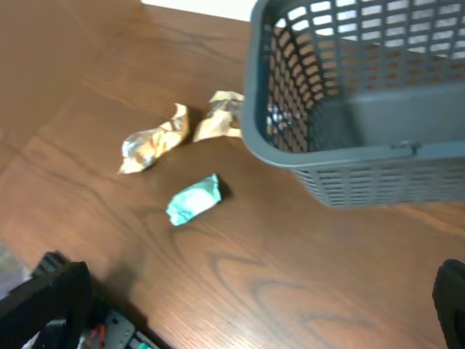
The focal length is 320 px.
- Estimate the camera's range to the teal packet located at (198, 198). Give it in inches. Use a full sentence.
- The teal packet located at (198, 198) has a depth from the camera of 24.1 in.
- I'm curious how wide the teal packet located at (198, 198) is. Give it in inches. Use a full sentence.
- The true width of the teal packet located at (198, 198) is 2.1 in.
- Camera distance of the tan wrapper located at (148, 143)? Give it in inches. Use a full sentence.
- From where the picture was taken, the tan wrapper located at (148, 143) is about 27.6 in away.
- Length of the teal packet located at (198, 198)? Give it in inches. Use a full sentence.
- The longest side of the teal packet located at (198, 198) is approximately 4.3 in.
